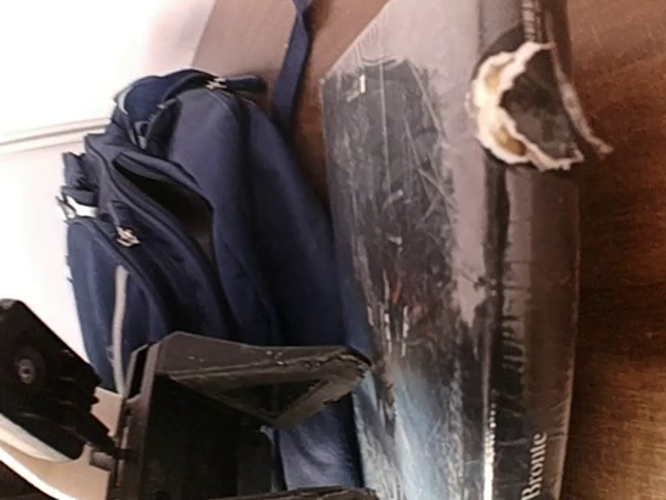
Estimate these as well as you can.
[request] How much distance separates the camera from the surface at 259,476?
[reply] It's 19.1 centimetres away.
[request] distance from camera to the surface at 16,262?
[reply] The depth is 67.5 centimetres.
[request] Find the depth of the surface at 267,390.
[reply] Maybe 19.1 centimetres.
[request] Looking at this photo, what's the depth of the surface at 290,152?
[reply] I'd estimate 26.5 centimetres.
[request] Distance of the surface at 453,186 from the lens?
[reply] Approximately 7.2 centimetres.
